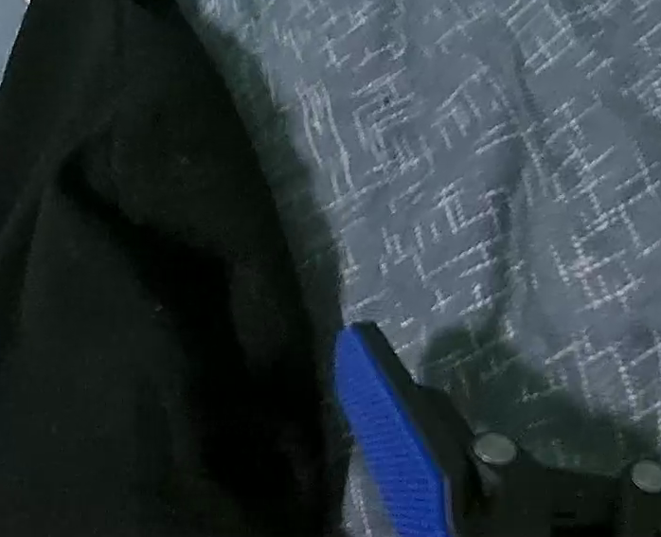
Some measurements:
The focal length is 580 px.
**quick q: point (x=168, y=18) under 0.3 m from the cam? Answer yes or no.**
Yes

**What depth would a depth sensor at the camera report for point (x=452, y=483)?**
It's about 0.079 m away.

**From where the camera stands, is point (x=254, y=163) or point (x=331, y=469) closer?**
Point (x=331, y=469).

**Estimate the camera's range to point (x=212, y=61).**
The depth is 0.219 m.

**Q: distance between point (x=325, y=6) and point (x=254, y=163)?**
My estimate is 0.065 m.

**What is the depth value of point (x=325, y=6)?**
It's roughly 0.196 m from the lens.

